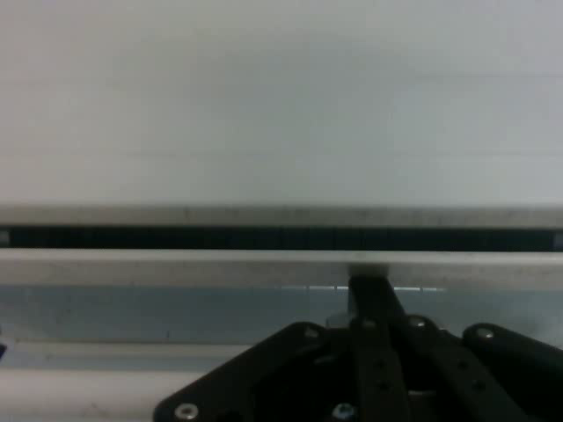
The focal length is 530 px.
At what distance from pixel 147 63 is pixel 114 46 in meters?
0.014

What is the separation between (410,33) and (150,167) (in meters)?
0.107

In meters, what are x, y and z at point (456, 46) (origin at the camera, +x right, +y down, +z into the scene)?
(0.063, -0.059, 0.194)

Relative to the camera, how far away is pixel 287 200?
0.631 ft

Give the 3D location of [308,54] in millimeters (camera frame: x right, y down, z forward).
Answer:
(10, -58, 196)

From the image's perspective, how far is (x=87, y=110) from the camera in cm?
20.2

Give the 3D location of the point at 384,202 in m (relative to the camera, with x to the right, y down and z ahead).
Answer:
(0.037, -0.003, 0.190)

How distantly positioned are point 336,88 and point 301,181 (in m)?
0.037

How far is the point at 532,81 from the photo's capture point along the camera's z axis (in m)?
0.191

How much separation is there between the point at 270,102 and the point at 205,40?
1.36 inches

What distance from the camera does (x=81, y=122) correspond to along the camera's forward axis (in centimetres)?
20.2

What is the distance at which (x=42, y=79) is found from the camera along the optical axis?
20.1 centimetres

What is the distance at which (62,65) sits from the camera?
20.2 centimetres

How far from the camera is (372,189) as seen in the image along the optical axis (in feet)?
0.628

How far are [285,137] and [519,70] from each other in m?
0.087

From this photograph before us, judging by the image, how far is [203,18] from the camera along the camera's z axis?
0.665 feet

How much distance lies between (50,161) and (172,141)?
4.6 centimetres

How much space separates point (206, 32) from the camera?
20.2 centimetres
